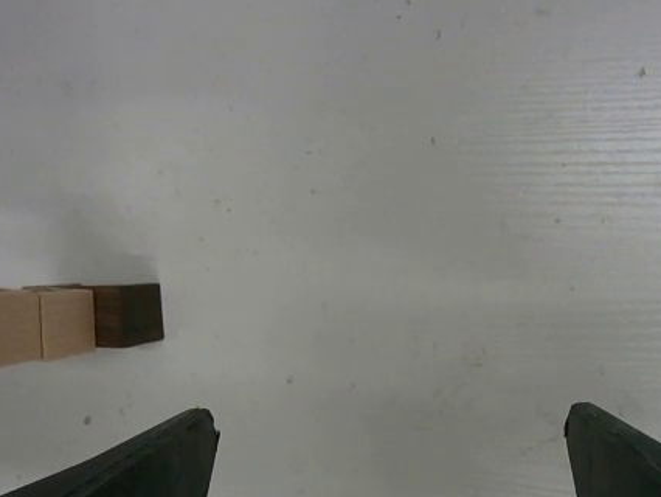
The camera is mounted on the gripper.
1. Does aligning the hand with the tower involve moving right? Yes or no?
no
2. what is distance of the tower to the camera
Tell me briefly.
Measured from the camera, the tower is 10.8 in away.
